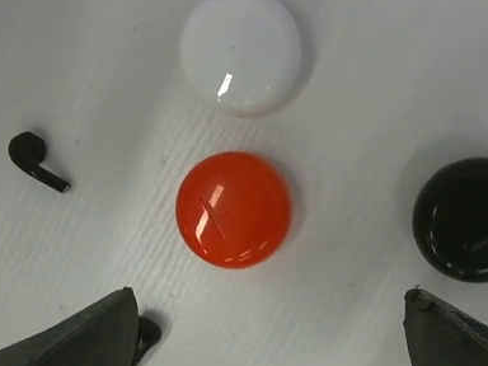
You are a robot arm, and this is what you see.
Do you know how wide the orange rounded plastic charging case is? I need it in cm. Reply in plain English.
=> 4.8 cm wide.
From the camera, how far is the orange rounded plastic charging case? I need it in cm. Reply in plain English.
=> Its depth is about 20.1 cm.
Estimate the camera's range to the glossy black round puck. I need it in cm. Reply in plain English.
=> The camera is 18.6 cm from the glossy black round puck.
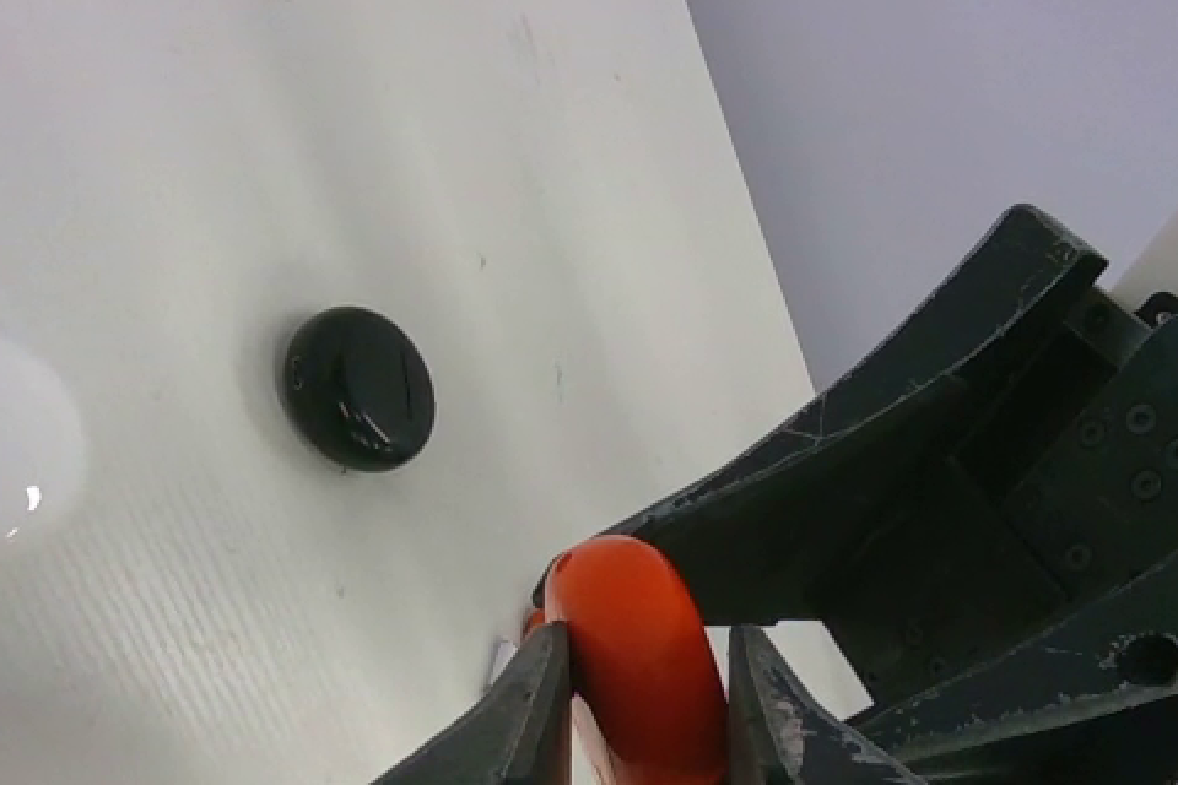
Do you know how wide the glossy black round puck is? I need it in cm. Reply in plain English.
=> 4.4 cm wide.
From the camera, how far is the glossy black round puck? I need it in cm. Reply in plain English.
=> Its depth is about 26.6 cm.
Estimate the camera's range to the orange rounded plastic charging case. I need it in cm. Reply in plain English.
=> The camera is 13.6 cm from the orange rounded plastic charging case.
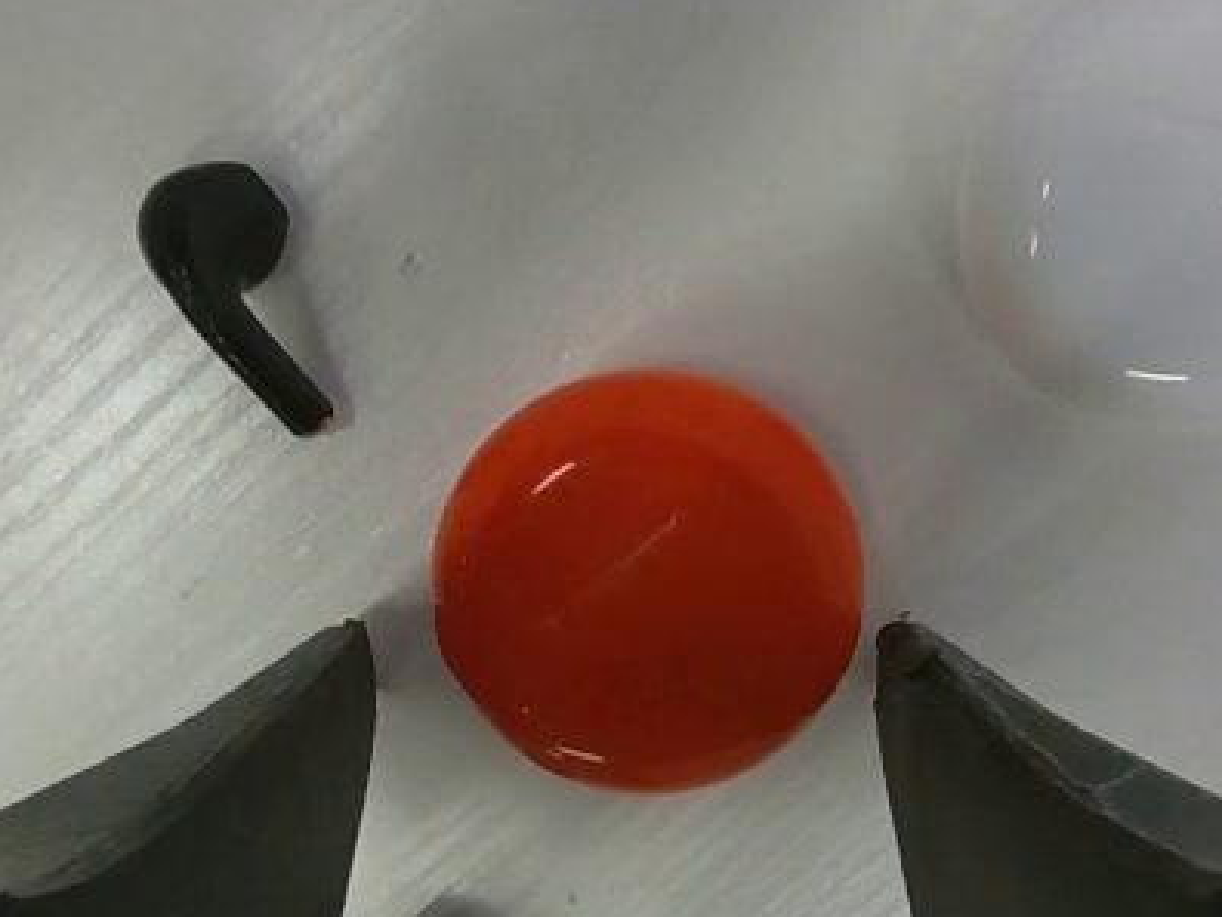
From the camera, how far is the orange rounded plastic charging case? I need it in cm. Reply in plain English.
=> Its depth is about 13.4 cm.
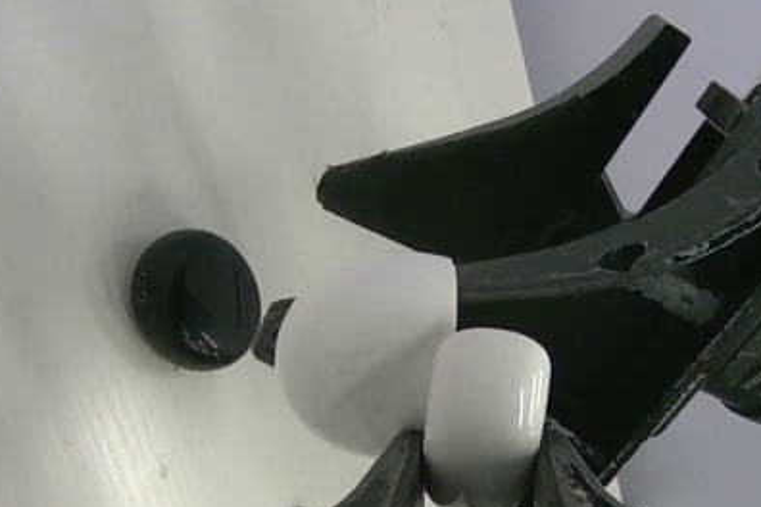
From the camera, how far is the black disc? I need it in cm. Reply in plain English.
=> Its depth is about 24.5 cm.
